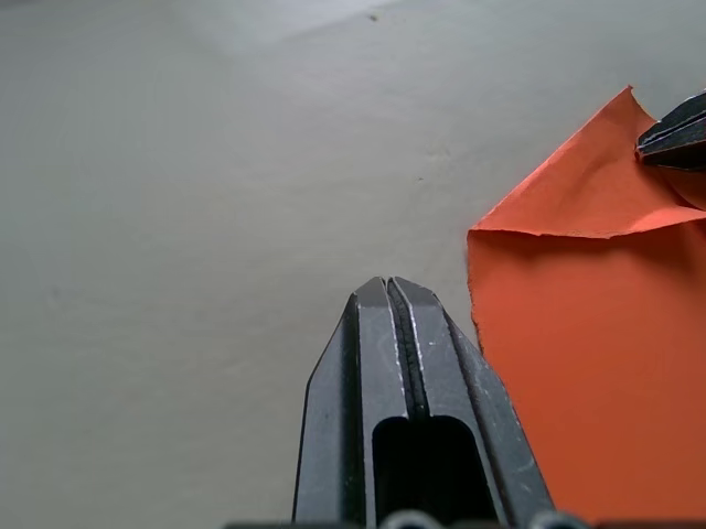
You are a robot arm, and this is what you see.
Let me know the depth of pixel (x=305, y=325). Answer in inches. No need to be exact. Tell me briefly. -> Seen from the camera, pixel (x=305, y=325) lies at a depth of 4 in.
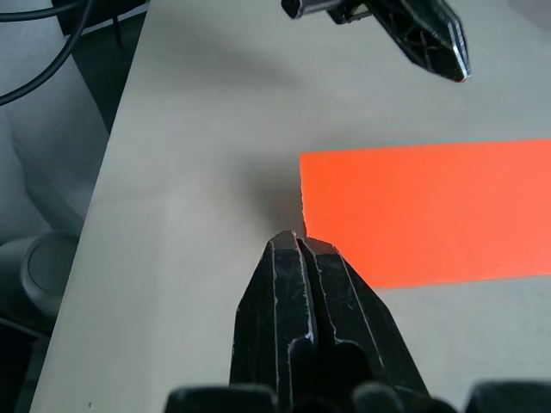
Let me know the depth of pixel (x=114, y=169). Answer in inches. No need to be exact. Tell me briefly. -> Seen from the camera, pixel (x=114, y=169) lies at a depth of 9 in.
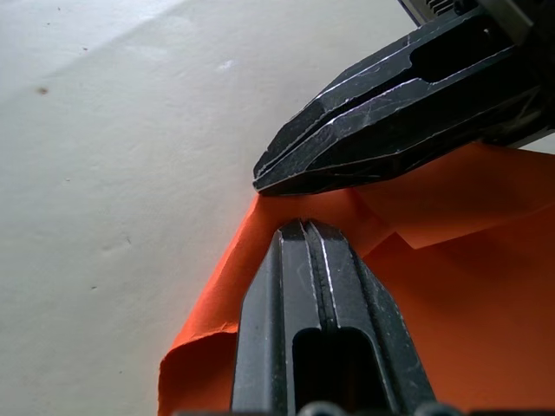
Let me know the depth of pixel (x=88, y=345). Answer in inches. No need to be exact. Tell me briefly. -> Seen from the camera, pixel (x=88, y=345) lies at a depth of 3 in.
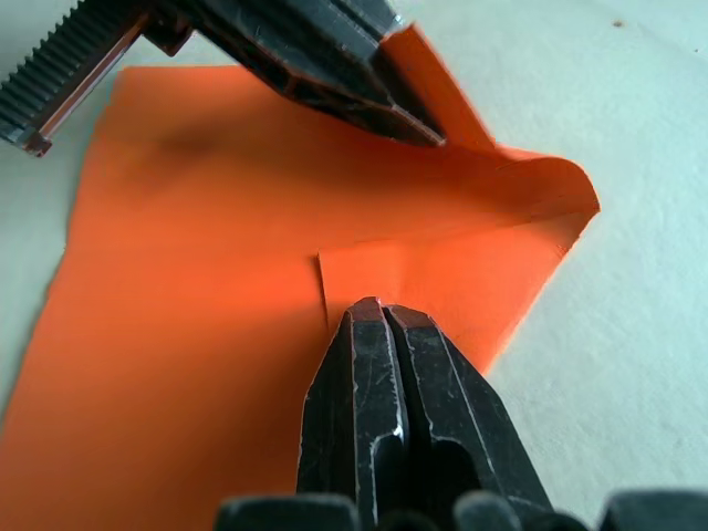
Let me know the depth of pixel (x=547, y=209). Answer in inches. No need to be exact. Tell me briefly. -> Seen from the camera, pixel (x=547, y=209) lies at a depth of 5 in.
